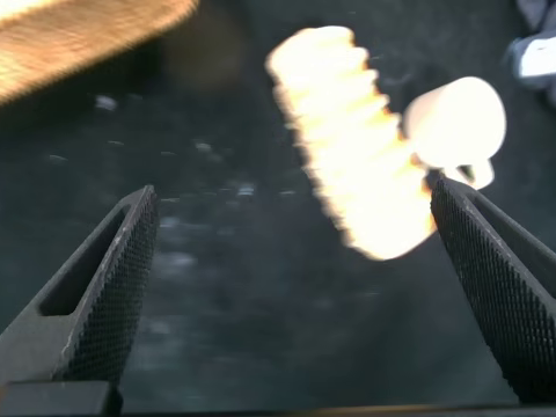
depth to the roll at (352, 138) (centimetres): 22
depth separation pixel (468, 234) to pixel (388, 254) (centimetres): 13
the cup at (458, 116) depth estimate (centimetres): 25
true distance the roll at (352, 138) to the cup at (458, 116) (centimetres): 8
